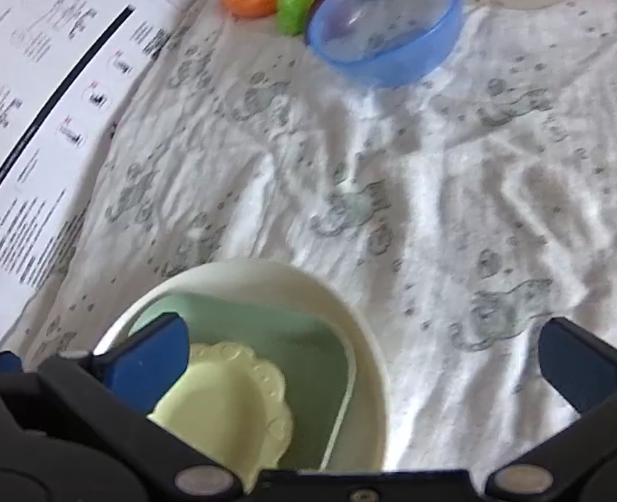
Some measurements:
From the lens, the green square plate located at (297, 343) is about 25.3 cm away.
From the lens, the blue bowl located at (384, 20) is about 34.8 cm away.
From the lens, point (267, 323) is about 26.7 cm away.
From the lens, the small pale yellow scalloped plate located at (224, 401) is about 26.0 cm away.
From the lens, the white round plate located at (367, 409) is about 21.6 cm away.
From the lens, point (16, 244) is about 42.3 cm away.
